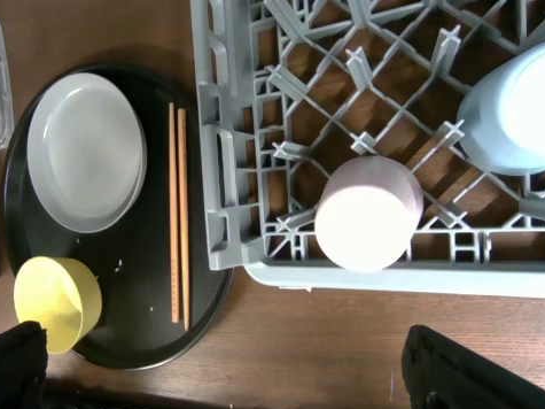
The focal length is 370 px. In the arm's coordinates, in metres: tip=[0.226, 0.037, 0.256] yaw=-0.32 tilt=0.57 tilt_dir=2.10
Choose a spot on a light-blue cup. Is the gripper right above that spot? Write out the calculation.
Light-blue cup: pixel (536, 103)
Where the gripper would land: (331, 245)
Error right in the image ≈ 0.100 m
Error up in the image ≈ 0.080 m
Image right, in the arm's axes = (cos(yaw), sin(yaw)) = (cos(-0.32), sin(-0.32)) = (0.949, -0.315)
Image up, in the arm's axes = (-sin(yaw), cos(yaw)) = (0.315, 0.949)
Move = error right · image right + error up · image up = 0.100 · (0.949, -0.315) + 0.080 · (0.315, 0.949) = (0.120, 0.044) m
New position = tip + move = (0.226, 0.037) + (0.120, 0.044) = (0.346, 0.081) m
Length of the move = √(0.120² + 0.044²) = 0.128 m
Lined up (within 0.02 m)? 0.128 ≥ 0.02, so no
